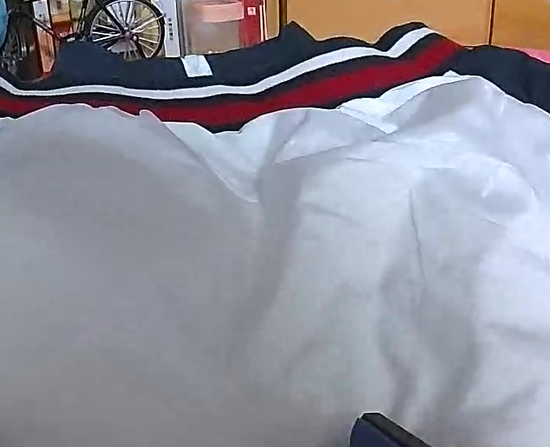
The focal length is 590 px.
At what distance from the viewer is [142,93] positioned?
29.1 centimetres

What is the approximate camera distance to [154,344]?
0.515 feet

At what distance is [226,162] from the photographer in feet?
0.796

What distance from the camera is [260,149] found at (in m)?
0.254

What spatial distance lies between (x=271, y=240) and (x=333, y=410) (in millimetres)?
68

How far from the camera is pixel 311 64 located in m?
0.315

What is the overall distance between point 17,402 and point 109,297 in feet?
0.141

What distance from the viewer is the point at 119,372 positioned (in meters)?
0.148

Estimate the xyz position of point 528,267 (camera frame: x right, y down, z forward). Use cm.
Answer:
(8.2, 1.2, 18.0)

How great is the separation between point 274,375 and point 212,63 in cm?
22.8

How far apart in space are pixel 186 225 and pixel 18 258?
56 millimetres

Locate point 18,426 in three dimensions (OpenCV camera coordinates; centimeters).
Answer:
(-6.2, 5.0, 13.0)

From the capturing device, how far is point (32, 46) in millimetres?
449

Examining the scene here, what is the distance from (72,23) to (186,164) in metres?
0.304

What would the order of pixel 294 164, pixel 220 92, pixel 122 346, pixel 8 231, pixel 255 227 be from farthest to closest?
pixel 220 92 > pixel 294 164 > pixel 255 227 > pixel 8 231 > pixel 122 346

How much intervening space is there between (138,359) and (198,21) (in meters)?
0.392

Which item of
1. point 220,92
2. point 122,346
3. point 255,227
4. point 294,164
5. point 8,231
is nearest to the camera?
point 122,346

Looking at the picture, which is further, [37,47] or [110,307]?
[37,47]

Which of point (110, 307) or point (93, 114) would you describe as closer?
point (110, 307)

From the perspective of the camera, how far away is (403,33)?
35.4cm

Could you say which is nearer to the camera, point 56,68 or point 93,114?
point 93,114

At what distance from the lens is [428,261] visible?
0.184 metres

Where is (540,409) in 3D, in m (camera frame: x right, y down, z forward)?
(0.076, 0.048, 0.148)
